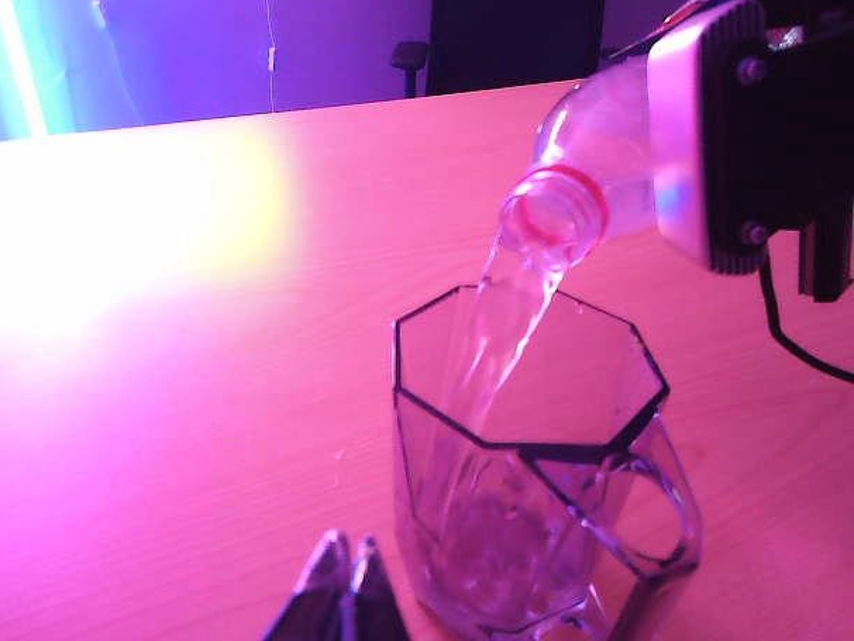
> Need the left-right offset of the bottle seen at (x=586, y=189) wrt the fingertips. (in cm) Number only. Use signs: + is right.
6.1
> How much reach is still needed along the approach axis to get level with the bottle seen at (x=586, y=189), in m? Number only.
0.127
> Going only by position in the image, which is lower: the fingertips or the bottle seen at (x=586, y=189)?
the fingertips
